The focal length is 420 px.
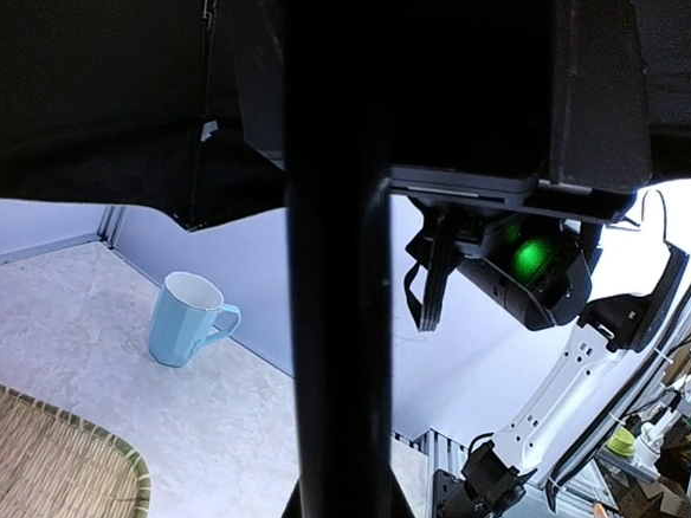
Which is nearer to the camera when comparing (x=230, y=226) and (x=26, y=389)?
(x=26, y=389)

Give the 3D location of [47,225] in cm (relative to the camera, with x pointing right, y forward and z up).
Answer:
(-49.8, 57.7, 5.8)

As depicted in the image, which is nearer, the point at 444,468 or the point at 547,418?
the point at 547,418

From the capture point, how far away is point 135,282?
64.4 cm

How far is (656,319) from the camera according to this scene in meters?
0.371

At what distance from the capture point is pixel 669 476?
2470 millimetres

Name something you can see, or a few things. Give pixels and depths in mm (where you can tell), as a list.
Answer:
- light blue mug (185,321): 482 mm
- shaft (338,276)
- tray (31,477): 257 mm

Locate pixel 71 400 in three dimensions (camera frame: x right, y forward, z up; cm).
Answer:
(-29.8, 36.9, -15.3)

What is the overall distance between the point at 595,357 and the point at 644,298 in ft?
0.278

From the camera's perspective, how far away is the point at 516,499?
443 millimetres

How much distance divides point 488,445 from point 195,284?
43.8cm

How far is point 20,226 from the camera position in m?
0.513

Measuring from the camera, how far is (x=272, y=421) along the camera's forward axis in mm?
534

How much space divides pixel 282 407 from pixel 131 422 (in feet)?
0.752

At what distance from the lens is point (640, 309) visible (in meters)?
0.372

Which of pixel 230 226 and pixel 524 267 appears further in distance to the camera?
pixel 230 226

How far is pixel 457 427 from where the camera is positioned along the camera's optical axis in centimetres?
72.1

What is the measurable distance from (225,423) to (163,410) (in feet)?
0.265
